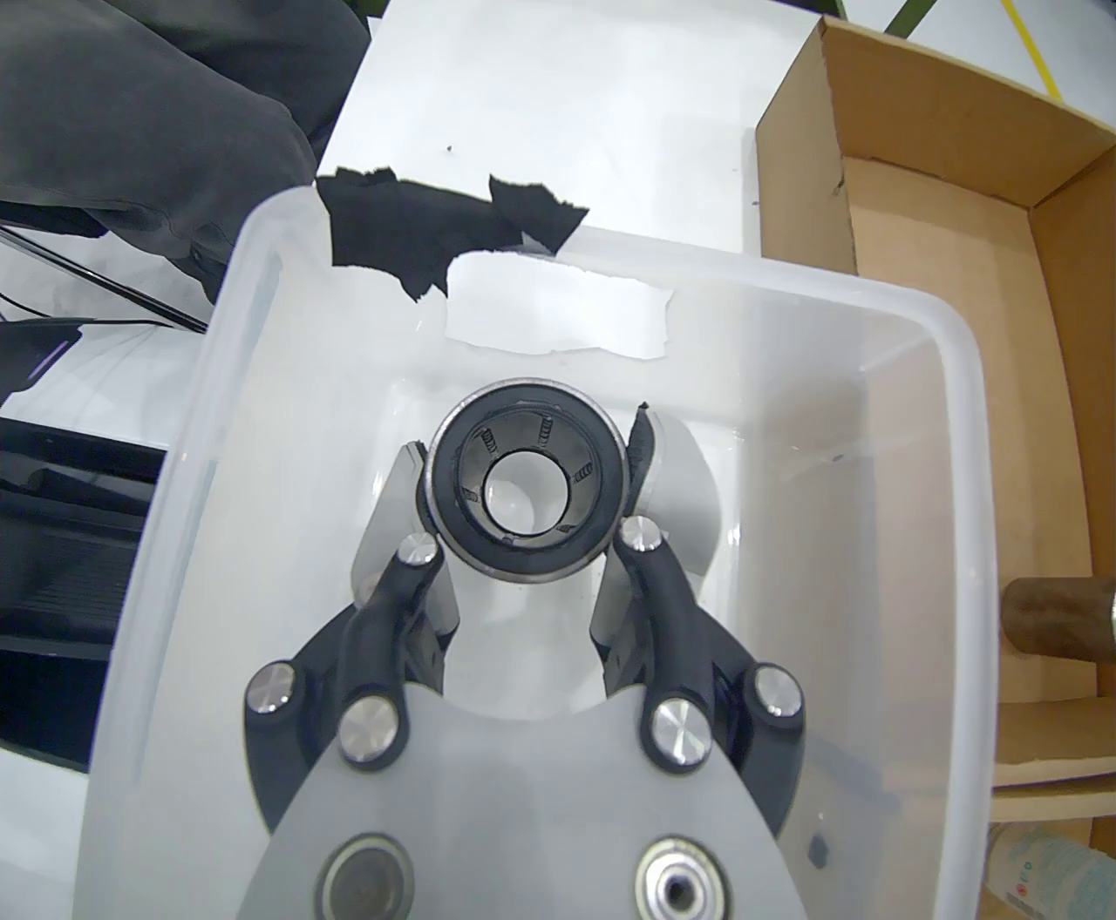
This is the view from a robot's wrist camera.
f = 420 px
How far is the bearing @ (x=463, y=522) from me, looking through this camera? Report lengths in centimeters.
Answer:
10.5
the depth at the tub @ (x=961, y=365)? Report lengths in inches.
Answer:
4.1
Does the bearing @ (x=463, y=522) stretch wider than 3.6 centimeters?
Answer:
Yep.
